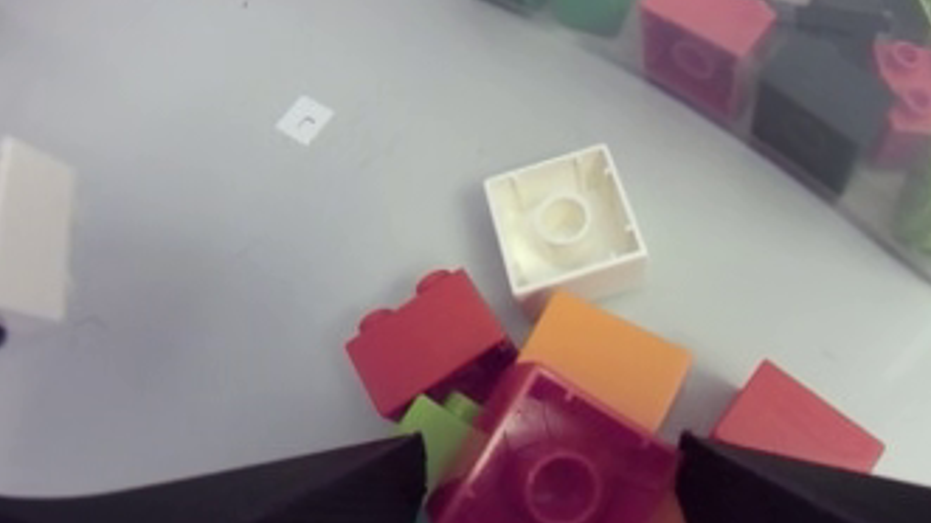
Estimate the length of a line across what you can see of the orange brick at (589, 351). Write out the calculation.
Actual size ≈ 3.2 cm
Opposite edges: (535, 324), (676, 395)
Size in pixels = √((676 - 535)² + (395 - 324)²) = 158 px
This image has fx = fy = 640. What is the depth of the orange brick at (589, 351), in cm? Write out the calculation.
Distance from the camera = focal length × actual size / size in pixels = 640 × 3.2 / 158 = 13.0 cm
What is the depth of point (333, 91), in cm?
20.2
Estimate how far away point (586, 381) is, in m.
0.12
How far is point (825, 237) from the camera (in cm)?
16.2
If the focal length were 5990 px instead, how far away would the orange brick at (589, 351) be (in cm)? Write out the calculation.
Distance from the camera = focal length × actual size / size in pixels = 5990 × 3.2 / 158 = 121.3 cm
